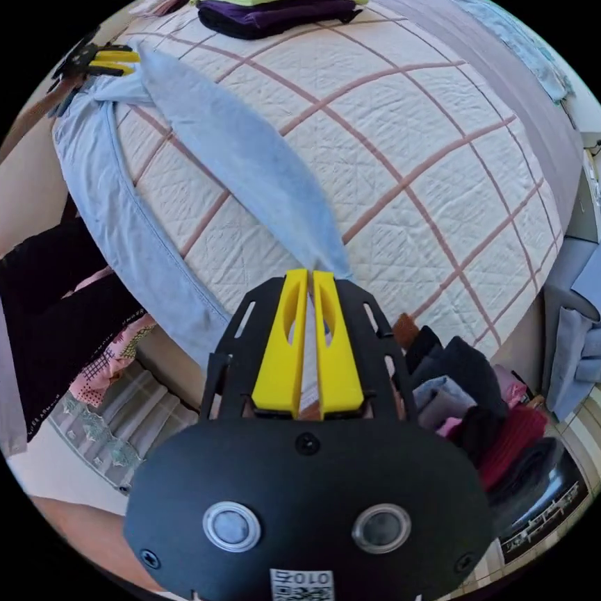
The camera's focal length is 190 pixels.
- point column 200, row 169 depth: 25.7 cm.
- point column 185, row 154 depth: 24.7 cm.
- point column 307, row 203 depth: 26.3 cm.
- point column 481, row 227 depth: 25.6 cm.
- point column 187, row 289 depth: 32.2 cm.
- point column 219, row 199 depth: 27.4 cm.
